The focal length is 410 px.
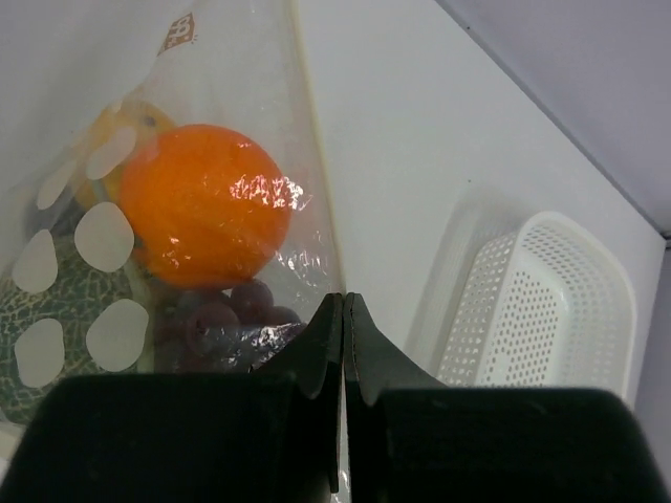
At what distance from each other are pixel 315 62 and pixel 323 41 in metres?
0.03

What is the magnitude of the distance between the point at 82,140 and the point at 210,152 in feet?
0.73

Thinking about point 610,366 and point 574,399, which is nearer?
point 574,399

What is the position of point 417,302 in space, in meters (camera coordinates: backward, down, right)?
(-0.466, 0.057, 0.087)

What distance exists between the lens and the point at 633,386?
653 millimetres

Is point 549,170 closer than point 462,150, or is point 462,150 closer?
point 462,150

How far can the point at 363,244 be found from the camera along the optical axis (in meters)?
0.44

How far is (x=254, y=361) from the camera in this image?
15.9 centimetres

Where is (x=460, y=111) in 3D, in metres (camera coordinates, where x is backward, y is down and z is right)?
(-0.528, -0.182, 0.155)

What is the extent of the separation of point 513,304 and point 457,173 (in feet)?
0.61

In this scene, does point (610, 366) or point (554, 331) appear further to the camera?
point (554, 331)

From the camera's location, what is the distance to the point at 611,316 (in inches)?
20.92

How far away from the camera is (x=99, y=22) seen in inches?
13.46

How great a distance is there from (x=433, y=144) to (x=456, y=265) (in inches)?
5.96

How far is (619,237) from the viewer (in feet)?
2.20

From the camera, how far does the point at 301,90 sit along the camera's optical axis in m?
0.42

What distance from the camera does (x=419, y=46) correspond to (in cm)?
50.7
